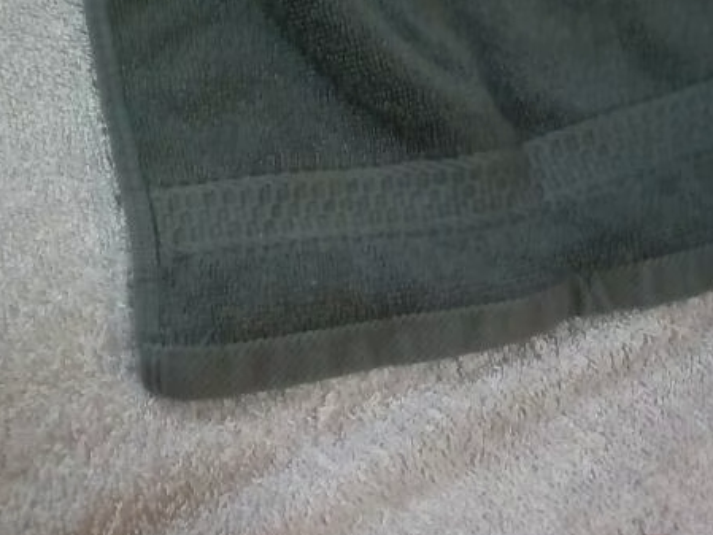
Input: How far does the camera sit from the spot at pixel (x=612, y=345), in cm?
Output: 27.3 centimetres
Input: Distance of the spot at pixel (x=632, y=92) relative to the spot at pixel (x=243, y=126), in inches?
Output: 4.6 inches
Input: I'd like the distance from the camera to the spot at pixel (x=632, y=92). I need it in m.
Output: 0.291 metres
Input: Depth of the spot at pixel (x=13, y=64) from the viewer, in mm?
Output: 250 millimetres
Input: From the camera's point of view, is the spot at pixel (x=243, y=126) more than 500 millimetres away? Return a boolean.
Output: false
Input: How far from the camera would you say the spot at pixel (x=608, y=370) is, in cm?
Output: 27.0 centimetres
